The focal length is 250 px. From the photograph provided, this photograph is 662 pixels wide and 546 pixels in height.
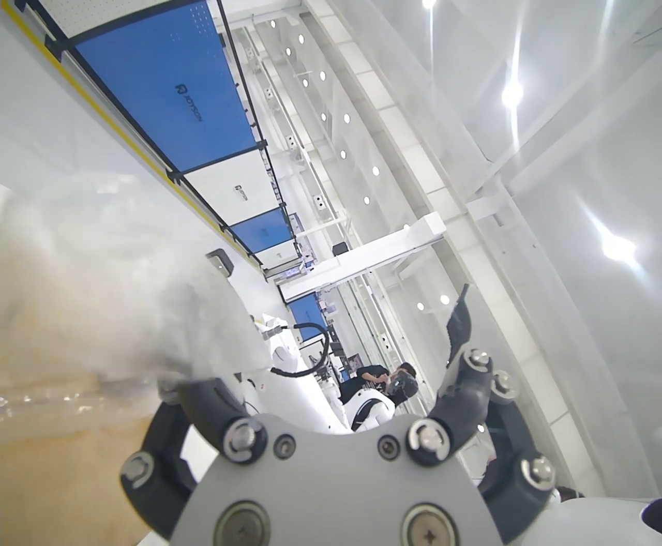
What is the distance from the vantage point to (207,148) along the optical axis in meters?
2.594

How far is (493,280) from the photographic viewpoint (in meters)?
7.822

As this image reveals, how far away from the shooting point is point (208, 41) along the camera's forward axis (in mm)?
1729

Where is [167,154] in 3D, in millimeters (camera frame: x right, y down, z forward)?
(-1746, -1222, 2442)

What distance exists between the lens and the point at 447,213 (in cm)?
820.6

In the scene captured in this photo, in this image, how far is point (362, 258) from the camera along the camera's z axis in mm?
8433

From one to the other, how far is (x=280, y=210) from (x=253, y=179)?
1.043 meters

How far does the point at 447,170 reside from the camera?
8.441 metres

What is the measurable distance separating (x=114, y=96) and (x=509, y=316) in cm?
964.3

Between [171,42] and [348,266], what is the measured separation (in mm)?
7095

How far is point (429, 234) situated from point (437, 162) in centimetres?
271.0

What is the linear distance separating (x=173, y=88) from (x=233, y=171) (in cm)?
115.2

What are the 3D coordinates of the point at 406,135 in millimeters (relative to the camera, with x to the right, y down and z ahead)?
(2471, -4952, 8755)

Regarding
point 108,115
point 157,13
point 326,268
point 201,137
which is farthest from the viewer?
point 326,268

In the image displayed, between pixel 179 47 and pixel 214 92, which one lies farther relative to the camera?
pixel 214 92

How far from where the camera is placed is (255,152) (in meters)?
2.931

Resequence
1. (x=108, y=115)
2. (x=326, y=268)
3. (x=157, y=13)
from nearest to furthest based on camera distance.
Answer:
(x=157, y=13)
(x=108, y=115)
(x=326, y=268)

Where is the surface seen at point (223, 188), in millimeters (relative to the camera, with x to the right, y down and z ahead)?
(-1519, -1133, 3237)

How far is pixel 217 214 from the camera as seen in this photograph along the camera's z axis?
3.701 meters

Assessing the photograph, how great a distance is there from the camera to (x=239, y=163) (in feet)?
9.742

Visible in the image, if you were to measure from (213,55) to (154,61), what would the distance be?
1.437 ft

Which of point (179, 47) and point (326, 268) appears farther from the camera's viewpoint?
point (326, 268)

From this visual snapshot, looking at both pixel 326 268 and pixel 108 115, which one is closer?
pixel 108 115
